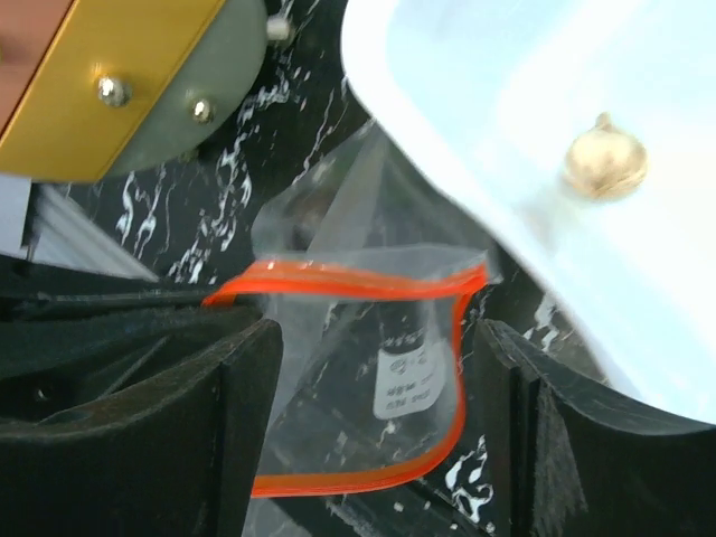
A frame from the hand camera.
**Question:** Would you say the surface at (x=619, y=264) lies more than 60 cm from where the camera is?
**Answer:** no

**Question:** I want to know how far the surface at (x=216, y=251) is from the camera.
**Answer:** 50.2 cm

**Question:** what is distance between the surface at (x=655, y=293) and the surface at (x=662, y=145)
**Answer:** 9.2 cm

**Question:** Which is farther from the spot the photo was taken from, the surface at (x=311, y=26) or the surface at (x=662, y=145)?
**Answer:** the surface at (x=311, y=26)

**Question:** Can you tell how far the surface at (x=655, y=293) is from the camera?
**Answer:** 29.1 cm

